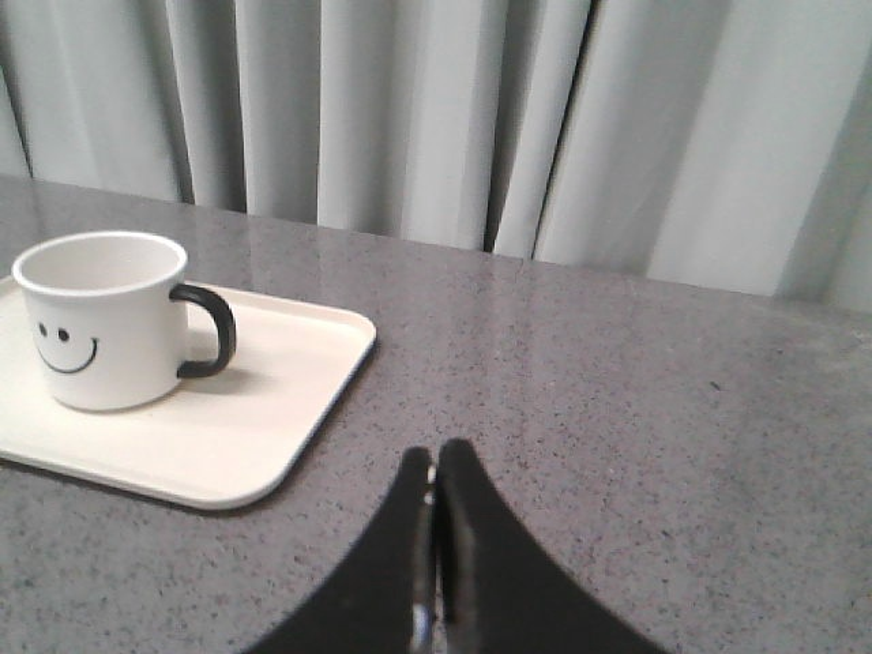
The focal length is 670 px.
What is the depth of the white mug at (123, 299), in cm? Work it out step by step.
Actual size: about 11.5 cm
Endpoints: (103, 232), (153, 398)
Size in pixels = sqrt((153 - 103)^2 + (398 - 232)^2) = 173 px
Distance from the camera = focal length * actual size / size in pixels = 670 * 11.5 / 173 = 44.5 cm
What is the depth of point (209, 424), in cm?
41.2
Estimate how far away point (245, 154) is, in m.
0.728
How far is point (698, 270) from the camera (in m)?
0.692
